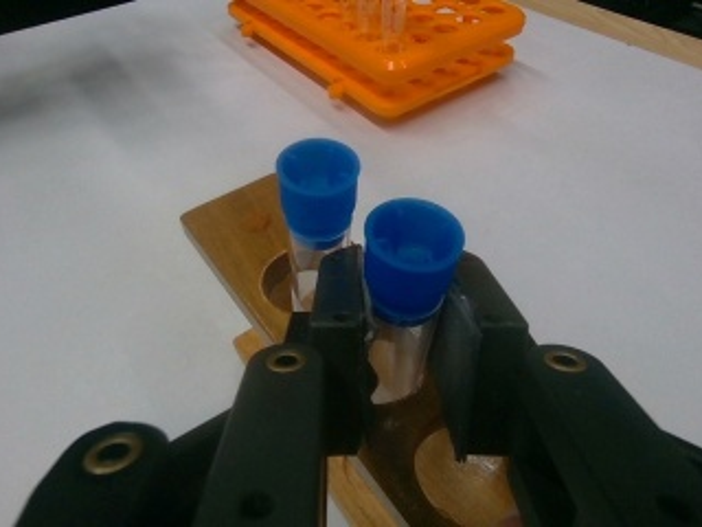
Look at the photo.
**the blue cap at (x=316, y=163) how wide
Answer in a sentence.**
The real width of the blue cap at (x=316, y=163) is roughly 1.1 cm.

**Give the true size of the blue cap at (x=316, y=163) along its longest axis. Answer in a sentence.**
Based on the photo, the length of the blue cap at (x=316, y=163) is estimated at 1.8 cm.

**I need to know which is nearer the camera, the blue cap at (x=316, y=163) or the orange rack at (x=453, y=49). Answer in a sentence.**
Comparing the blue cap at (x=316, y=163) with the orange rack at (x=453, y=49), the nearer to the camera is the blue cap.

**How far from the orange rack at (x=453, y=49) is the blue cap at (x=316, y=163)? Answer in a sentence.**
As the crow flies, the blue cap at (x=316, y=163) to the orange rack at (x=453, y=49) is 25.8 cm.

